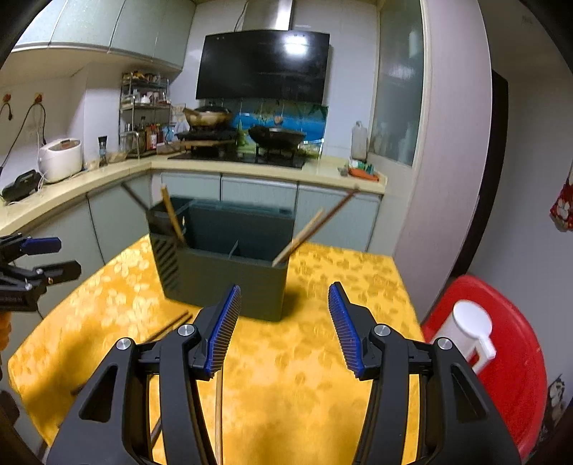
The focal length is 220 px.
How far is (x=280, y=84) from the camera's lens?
3.666ft

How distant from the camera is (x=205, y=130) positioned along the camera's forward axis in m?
1.068

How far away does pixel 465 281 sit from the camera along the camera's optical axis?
1.629 ft

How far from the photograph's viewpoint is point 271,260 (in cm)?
32.3

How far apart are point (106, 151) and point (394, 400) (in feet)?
4.723

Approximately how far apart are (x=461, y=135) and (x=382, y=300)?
0.635 metres

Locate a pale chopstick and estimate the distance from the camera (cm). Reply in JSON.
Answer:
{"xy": [218, 411], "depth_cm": 18.3}

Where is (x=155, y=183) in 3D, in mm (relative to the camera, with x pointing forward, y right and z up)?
(1041, -710, 282)

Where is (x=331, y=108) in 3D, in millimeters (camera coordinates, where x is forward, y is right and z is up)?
(1252, 305, 831)

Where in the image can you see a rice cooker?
(61, 159)

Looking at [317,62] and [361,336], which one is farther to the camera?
[317,62]

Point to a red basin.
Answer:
(512, 393)

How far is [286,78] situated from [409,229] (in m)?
1.098

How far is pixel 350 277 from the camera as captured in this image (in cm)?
45.4

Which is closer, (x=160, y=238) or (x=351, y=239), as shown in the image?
(x=160, y=238)

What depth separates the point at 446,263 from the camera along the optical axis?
0.719m

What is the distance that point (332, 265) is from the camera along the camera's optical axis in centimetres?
49.0

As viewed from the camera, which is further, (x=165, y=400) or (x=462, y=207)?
(x=462, y=207)

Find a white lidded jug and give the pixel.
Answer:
[469, 333]

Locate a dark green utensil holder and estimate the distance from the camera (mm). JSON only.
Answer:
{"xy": [226, 275], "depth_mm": 290}

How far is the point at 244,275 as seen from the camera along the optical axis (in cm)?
28.5

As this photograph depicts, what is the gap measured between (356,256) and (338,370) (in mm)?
330
